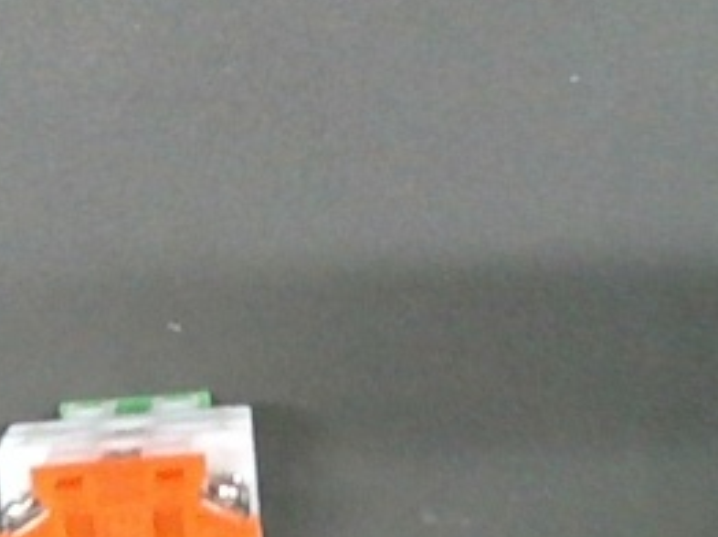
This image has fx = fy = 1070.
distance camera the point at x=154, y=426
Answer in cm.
15.4
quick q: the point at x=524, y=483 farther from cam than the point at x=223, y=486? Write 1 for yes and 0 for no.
1
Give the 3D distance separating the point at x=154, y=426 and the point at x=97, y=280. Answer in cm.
2.6
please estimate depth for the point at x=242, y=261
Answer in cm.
16.6
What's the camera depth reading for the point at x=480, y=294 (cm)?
17.1
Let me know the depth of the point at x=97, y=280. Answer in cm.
16.3
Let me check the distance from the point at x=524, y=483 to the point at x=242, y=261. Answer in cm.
6.0
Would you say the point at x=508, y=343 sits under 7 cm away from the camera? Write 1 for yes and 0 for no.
0
